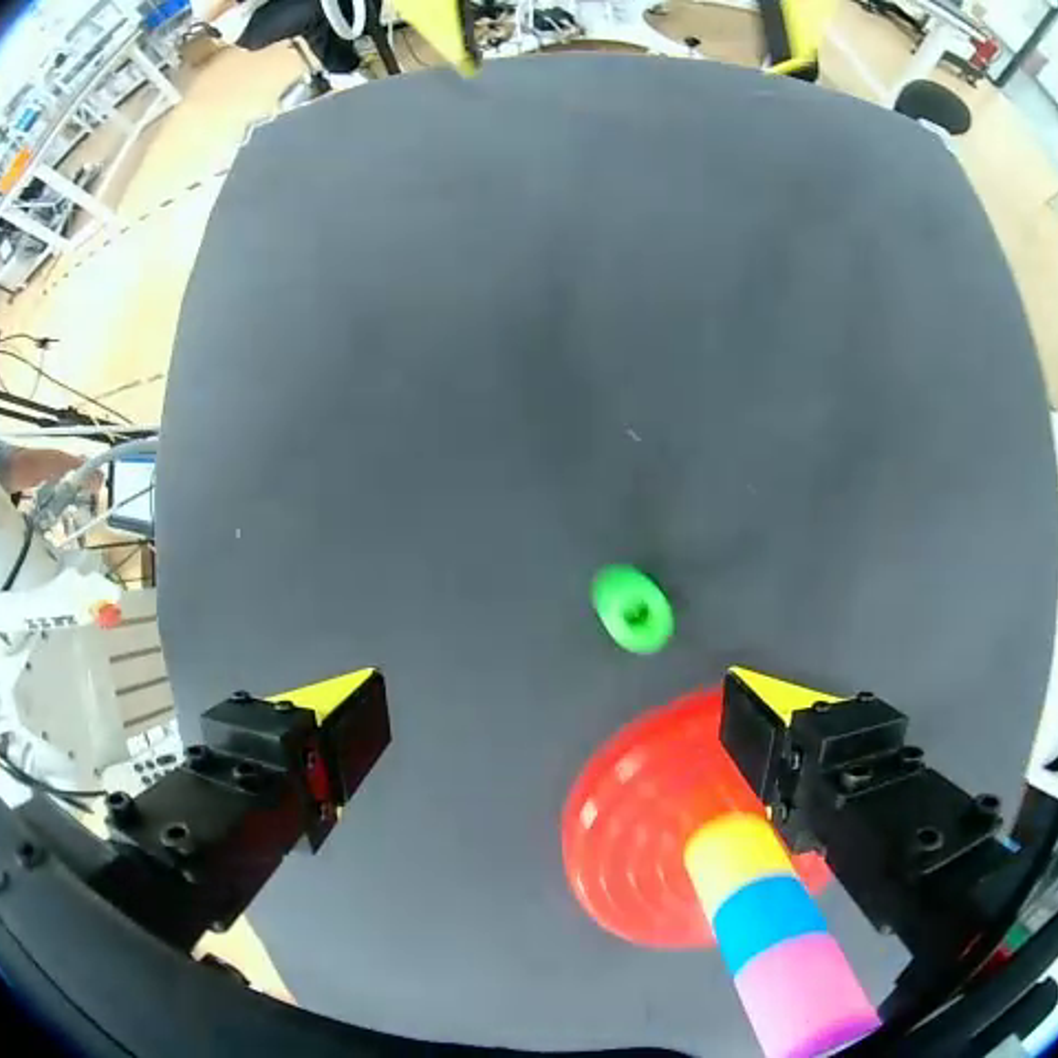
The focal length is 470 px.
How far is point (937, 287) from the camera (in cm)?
20.9
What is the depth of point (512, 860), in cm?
19.9
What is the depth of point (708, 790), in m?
0.178
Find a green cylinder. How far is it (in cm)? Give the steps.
Pixel: (633, 611)
Endpoints: (604, 628), (661, 590)
Apparent size = sqrt((661 - 604)^2 + (628 - 590)^2) = 69 px
True size: about 2.4 cm
Depth = focal length * true size / apparent size = 470 * 2.4 / 69 = 16.3 cm
